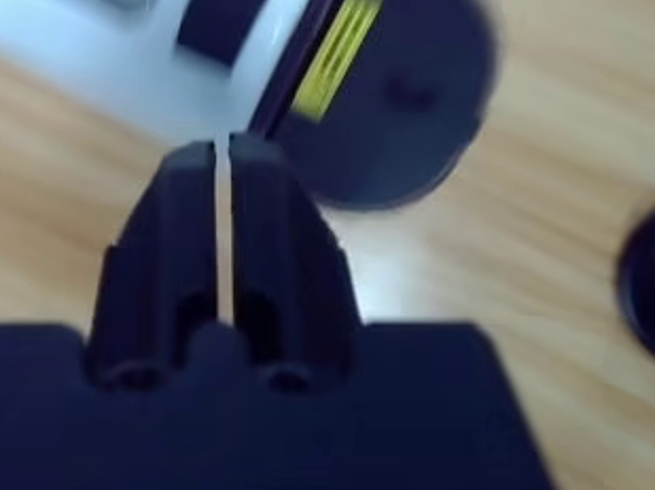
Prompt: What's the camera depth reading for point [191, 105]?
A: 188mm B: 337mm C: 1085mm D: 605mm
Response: A

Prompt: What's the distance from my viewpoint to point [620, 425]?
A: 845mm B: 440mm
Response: B

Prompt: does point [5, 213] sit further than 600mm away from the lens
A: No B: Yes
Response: A

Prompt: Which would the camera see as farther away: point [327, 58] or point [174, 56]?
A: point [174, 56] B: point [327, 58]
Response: B

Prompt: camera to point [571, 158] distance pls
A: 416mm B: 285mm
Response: A

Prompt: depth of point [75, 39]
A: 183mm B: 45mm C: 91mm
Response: A

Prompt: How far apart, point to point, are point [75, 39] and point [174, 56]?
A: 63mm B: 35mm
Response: B

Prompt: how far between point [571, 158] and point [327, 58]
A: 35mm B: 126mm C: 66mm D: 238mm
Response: D

